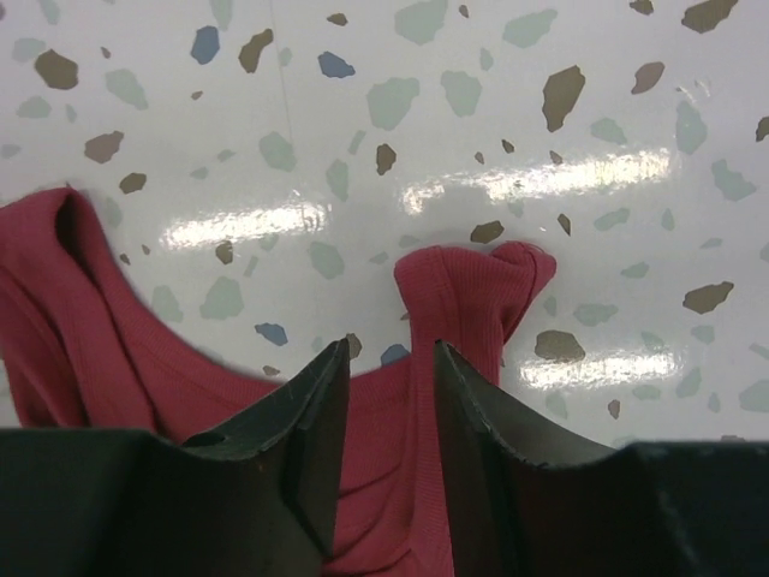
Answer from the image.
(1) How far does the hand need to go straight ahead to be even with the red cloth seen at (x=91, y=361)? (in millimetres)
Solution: roughly 38 mm
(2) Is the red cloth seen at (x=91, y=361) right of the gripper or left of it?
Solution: left
